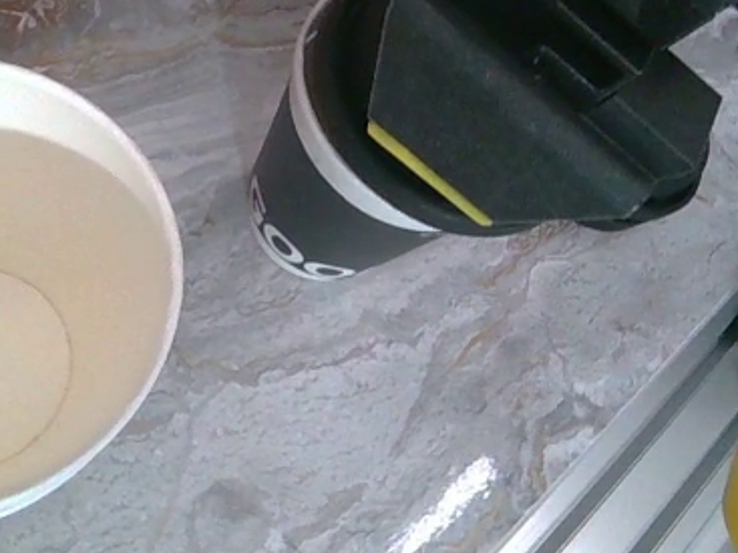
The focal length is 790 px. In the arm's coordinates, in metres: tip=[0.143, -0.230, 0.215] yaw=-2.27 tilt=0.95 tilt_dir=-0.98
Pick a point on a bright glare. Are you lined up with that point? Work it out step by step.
Bright glare: at (463, 491)
Spot straight below the gripper: (122, 529)
Offset right in the image ~ 0.132 m
Offset up in the image ~ 0.016 m
Image right, in the arm's axes = (cos(yaw), sin(yaw)) = (cos(-2.27), sin(-2.27)) = (-0.644, -0.765)
Image up, in the arm's axes = (-sin(yaw), cos(yaw)) = (0.765, -0.644)
Move = offset right * image right + offset up * image up = 0.132 * (-0.644, -0.765) + 0.016 * (0.765, -0.644) = (-0.073, -0.111) m
New position = tip + move = (0.143, -0.230) + (-0.073, -0.111) = (0.070, -0.341) m
Distance to move = sqrt((-0.073)**2 + (-0.111)**2) = 0.133 m
Lined up (within 0.02 m)? 0.133 >= 0.02, so no
